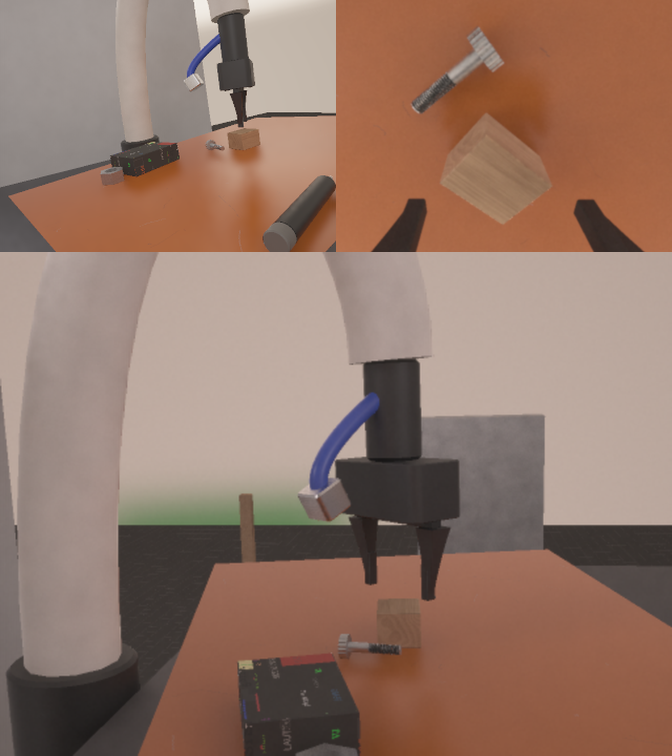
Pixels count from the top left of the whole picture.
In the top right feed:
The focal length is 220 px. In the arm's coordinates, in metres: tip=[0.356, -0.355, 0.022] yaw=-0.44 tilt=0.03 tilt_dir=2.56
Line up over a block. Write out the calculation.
Block: at (495, 171)
Spot straight below the gripper: (499, 188)
Error right in the image: about -0.003 m
Error up in the image: about 0.011 m
Image right, in the arm's axes = (cos(yaw), sin(yaw)) = (cos(-0.44), sin(-0.44)) = (0.905, -0.426)
Image up, in the arm's axes = (-sin(yaw), cos(yaw)) = (0.426, 0.905)
Move = error right * image right + error up * image up = -0.003 * (0.905, -0.426) + 0.011 * (0.426, 0.905) = (0.002, 0.011) m
Goal = tip + move = (0.356, -0.355) + (0.002, 0.011) = (0.358, -0.344) m
Length of the move = sqrt(0.002^2 + 0.011^2) = 0.011 m
Lined up to begin with (within 0.02 m)? 0.011 < 0.02, so yes
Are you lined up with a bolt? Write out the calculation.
Bolt: at (460, 70)
Spot straight below the gripper: (499, 188)
Error right in the image: about -0.018 m
Error up in the image: about 0.053 m
Image right, in the arm's axes = (cos(yaw), sin(yaw)) = (cos(-0.44), sin(-0.44)) = (0.905, -0.426)
Image up, in the arm's axes = (-sin(yaw), cos(yaw)) = (0.426, 0.905)
Move = error right * image right + error up * image up = -0.018 * (0.905, -0.426) + 0.053 * (0.426, 0.905) = (0.006, 0.056) m
Goal = tip + move = (0.356, -0.355) + (0.006, 0.056) = (0.362, -0.299) m
Length of the move = sqrt(0.006^2 + 0.056^2) = 0.056 m
Lined up (within 0.02 m)? 0.056 >= 0.02, so no
